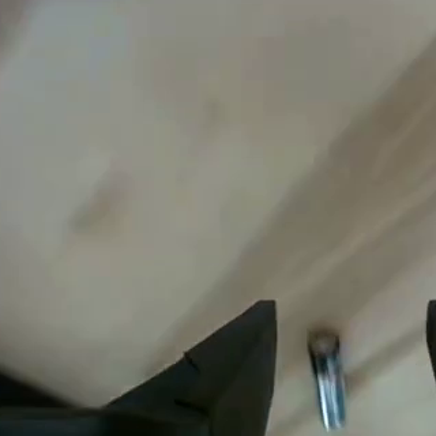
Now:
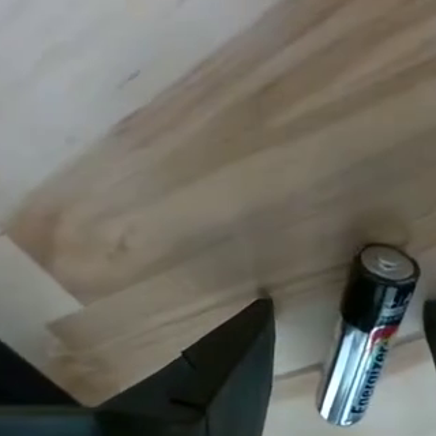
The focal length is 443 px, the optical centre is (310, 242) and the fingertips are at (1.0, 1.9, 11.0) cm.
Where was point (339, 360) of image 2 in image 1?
[321, 398]
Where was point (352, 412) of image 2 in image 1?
[337, 423]
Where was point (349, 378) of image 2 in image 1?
[328, 406]
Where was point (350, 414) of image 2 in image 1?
[337, 424]
